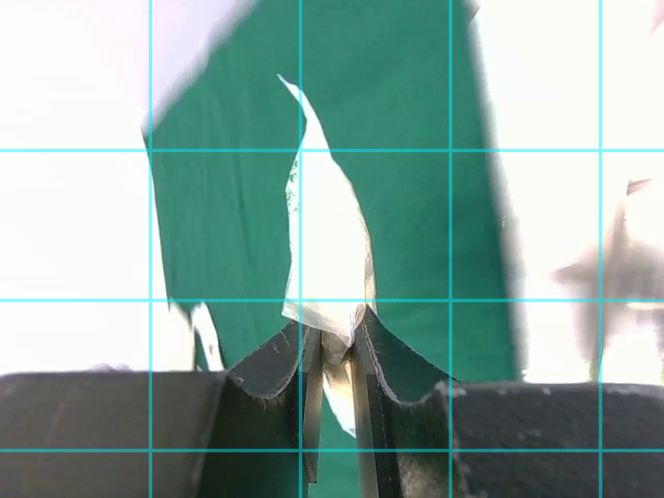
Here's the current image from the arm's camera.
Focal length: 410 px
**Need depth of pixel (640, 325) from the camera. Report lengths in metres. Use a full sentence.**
In this image, the depth of pixel (640, 325) is roughly 0.173 m.

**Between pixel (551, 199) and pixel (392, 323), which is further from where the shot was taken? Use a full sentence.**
Of pixel (392, 323) and pixel (551, 199), the one sitting further away is pixel (392, 323).

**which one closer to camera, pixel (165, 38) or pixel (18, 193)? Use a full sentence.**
Of pixel (165, 38) and pixel (18, 193), the one in front from the camera's view is pixel (165, 38).

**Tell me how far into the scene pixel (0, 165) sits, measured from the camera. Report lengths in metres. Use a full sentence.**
The distance between the camera and pixel (0, 165) comes out to 0.688 m.

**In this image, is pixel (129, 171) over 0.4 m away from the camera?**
Yes.

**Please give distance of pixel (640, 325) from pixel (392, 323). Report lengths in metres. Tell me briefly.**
The distance of pixel (640, 325) from pixel (392, 323) is about 0.146 m.

